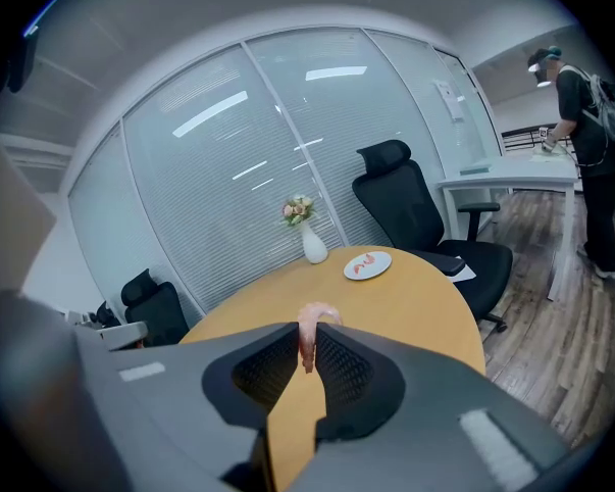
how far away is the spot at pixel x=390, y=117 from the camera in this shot I'd say 852 mm.
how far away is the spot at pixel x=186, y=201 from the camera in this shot I'd say 808 mm.
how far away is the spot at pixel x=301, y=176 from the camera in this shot I'd say 872 mm.
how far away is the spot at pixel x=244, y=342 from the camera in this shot I'd say 64 mm.
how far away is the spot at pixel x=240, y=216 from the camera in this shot I'd say 875 mm.
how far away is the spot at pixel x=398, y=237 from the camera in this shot I'd say 739 mm.
